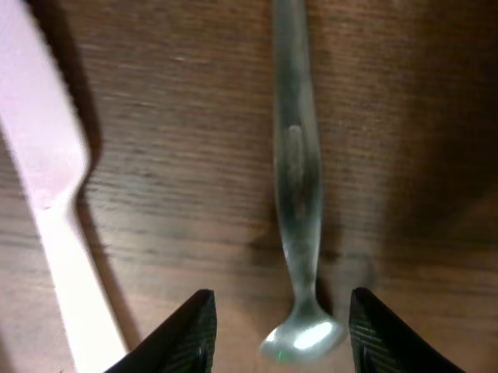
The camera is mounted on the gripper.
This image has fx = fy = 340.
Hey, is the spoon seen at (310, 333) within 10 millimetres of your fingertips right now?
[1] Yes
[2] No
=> [2] No
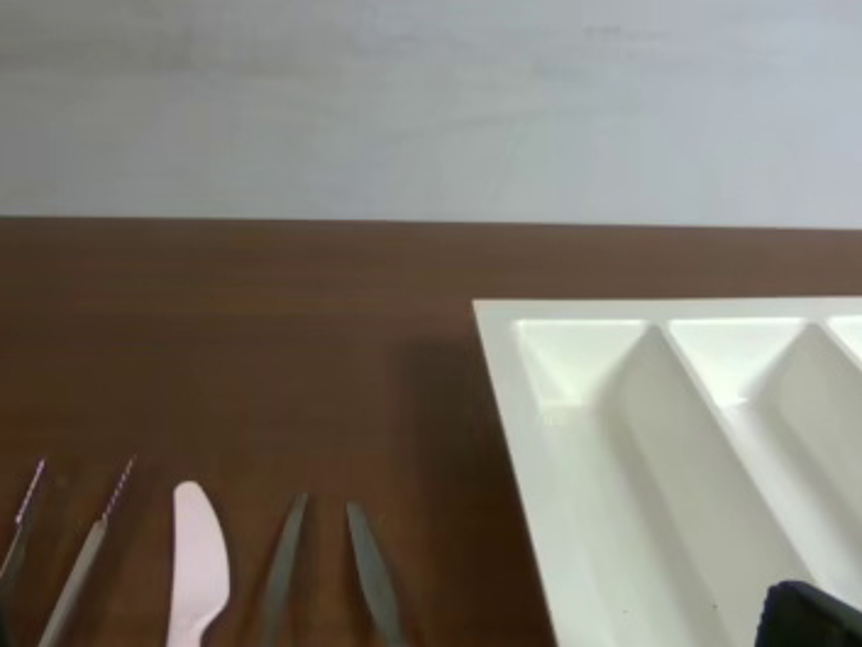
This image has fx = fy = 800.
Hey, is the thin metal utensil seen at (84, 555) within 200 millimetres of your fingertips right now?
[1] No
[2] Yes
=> [1] No
